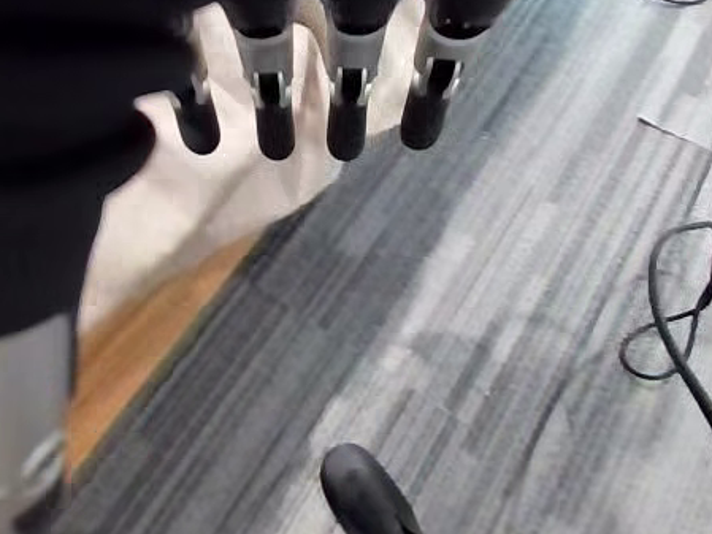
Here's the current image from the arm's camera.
depth margin pixel 208,482 over pixel 344,119 ... 426 mm
camera range to pixel 631,198 ... 720 mm
depth at pixel 38,211 ... 65 mm
deeper object, pixel 654,32 vs pixel 13,290 ... pixel 654,32
pixel 654,32–pixel 281,281 distance ... 739 mm
